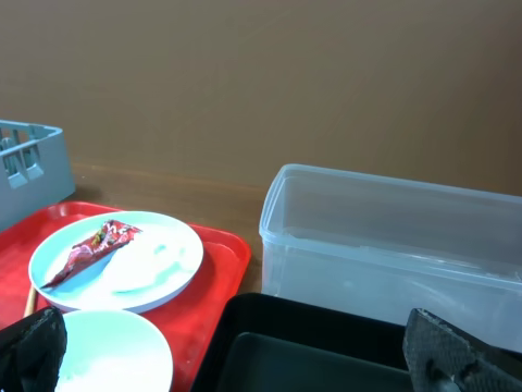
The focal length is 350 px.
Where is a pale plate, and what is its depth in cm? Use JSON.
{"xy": [143, 276], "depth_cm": 38.3}
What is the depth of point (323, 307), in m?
0.315
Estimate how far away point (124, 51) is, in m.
0.587
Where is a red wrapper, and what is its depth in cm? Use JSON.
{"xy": [115, 233], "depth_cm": 43.8}
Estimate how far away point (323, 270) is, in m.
0.294
